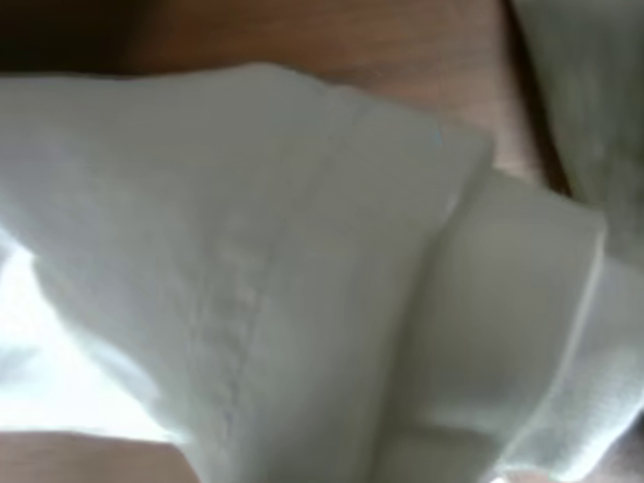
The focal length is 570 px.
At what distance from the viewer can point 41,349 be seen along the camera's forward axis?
0.562 ft

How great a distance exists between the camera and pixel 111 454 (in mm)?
228

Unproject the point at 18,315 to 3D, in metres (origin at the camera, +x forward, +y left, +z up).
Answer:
(0.165, 0.089, -0.022)

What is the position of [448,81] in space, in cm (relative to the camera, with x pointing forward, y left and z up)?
(14.6, -3.3, 4.1)

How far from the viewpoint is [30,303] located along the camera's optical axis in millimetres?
163

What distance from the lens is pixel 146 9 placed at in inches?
5.49

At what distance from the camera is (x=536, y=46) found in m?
0.132

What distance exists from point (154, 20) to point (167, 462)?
0.171 m

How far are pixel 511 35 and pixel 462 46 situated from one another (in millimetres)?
12

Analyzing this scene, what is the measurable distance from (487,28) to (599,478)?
0.185 metres

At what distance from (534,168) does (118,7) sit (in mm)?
118

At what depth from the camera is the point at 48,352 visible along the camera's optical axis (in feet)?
0.564

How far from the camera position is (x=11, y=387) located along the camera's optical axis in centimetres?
17.9

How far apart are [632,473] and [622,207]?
148mm

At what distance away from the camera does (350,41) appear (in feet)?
0.466

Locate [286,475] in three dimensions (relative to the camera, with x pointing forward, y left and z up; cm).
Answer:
(7.1, 0.4, -2.9)

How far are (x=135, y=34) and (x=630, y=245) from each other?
132 millimetres

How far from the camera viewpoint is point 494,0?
13.6 centimetres
